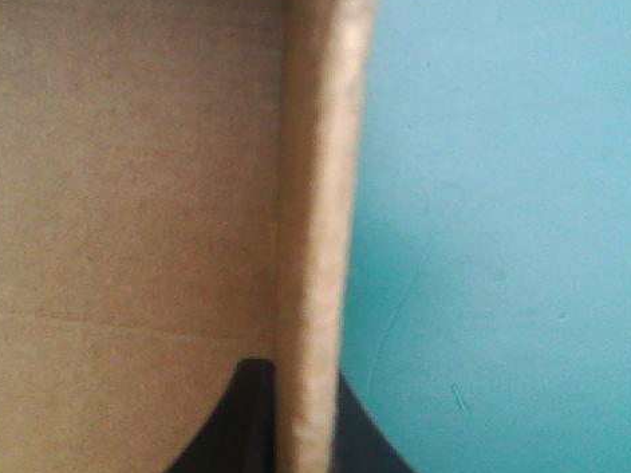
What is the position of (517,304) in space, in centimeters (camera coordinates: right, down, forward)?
(5.4, 1.8, 18.3)

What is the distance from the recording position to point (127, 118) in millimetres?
165

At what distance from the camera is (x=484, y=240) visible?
18.0cm

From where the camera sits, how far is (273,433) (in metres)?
0.102

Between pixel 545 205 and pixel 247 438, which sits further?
pixel 545 205

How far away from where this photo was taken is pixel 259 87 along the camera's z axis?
0.544 feet

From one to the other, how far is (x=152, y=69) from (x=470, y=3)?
3.25 inches

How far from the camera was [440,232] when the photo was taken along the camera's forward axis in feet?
0.588

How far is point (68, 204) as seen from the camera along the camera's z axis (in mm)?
168

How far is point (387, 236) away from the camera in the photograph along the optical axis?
17.9 centimetres

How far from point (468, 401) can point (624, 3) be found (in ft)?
0.365

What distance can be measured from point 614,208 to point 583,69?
0.122 ft

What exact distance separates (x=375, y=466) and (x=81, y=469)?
126mm

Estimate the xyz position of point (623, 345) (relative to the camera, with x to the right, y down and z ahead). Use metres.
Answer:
(0.083, 0.029, 0.185)

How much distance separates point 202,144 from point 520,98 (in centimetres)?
8.3

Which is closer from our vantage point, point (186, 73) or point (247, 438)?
point (247, 438)

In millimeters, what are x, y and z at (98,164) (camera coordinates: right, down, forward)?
(-55, -18, 166)

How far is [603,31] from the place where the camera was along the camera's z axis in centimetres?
17.4

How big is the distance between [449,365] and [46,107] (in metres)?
0.126

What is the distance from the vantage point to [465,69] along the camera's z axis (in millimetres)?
174

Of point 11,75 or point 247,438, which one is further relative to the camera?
point 11,75
